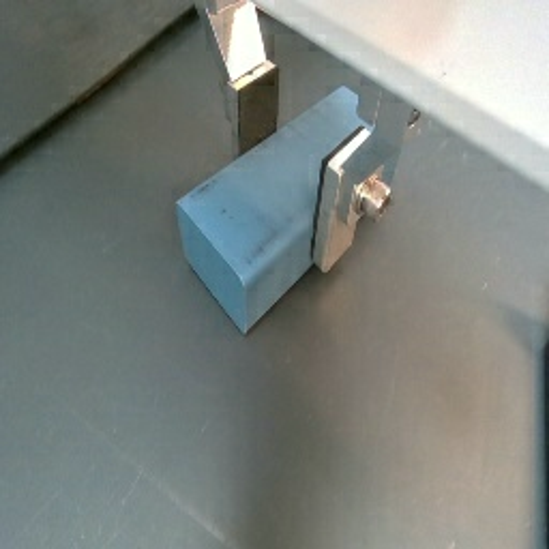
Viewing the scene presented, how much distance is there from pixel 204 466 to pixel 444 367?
93 millimetres

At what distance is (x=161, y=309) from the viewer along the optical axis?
0.443 ft

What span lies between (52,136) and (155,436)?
5.77 inches

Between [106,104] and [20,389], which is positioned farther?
[106,104]

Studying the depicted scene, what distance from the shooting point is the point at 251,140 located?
0.513ft

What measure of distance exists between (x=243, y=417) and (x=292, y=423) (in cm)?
1.7

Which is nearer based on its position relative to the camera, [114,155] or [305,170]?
[305,170]

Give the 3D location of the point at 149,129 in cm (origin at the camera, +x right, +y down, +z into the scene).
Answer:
(-6.8, -6.3, 19.0)

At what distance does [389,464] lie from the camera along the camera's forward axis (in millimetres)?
111

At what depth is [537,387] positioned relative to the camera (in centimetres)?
12.7

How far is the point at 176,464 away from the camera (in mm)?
108

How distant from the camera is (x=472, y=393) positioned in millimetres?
124

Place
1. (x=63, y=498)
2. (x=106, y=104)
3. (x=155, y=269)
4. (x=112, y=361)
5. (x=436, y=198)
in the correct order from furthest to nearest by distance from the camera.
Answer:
(x=106, y=104) > (x=436, y=198) > (x=155, y=269) > (x=112, y=361) > (x=63, y=498)

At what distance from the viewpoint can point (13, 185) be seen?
16.4 centimetres

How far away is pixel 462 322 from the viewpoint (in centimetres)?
13.9

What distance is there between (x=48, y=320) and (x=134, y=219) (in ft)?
0.159

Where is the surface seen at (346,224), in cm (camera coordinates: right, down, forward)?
(3.0, -1.5, 12.9)

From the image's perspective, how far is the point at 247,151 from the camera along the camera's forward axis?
158 millimetres

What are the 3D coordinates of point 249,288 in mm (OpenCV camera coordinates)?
(-7, 3, 122)

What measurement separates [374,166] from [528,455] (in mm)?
92

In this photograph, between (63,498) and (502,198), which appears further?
(502,198)

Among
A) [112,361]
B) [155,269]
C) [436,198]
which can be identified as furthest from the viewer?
[436,198]

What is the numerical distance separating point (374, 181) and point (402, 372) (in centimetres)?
5.5
